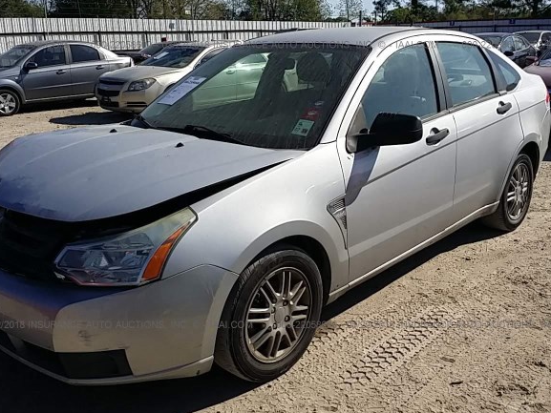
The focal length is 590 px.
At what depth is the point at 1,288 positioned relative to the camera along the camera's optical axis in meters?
2.64

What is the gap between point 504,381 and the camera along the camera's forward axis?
3.12 meters

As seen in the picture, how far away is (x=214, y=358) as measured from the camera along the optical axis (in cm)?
283

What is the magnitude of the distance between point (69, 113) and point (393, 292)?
11.1 meters

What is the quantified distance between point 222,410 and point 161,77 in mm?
9894

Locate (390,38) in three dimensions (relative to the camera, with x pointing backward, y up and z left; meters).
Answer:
(-3.88, 1.10, -0.75)

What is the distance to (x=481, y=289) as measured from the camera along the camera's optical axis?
4.21 meters

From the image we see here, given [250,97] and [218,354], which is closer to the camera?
[218,354]

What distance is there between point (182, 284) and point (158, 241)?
0.21 meters

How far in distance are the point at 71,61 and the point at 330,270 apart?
1233 cm

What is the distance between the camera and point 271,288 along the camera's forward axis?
2979mm

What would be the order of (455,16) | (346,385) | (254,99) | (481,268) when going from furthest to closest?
(455,16) > (481,268) > (254,99) > (346,385)

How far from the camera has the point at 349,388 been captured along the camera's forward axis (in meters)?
3.07

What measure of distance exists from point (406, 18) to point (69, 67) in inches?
1922

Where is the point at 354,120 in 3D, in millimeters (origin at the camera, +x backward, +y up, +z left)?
(-3453, 502, -463)

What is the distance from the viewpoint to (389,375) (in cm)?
319

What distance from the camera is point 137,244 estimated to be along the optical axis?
8.41 feet

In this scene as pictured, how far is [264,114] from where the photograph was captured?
362 cm

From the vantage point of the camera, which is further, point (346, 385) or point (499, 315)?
point (499, 315)

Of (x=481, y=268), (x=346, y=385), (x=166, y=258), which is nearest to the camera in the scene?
(x=166, y=258)

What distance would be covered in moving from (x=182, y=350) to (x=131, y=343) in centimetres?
24

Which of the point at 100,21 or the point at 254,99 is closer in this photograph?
the point at 254,99

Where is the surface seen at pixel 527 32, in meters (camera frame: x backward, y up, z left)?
(-25.26, 7.39, -10.72)
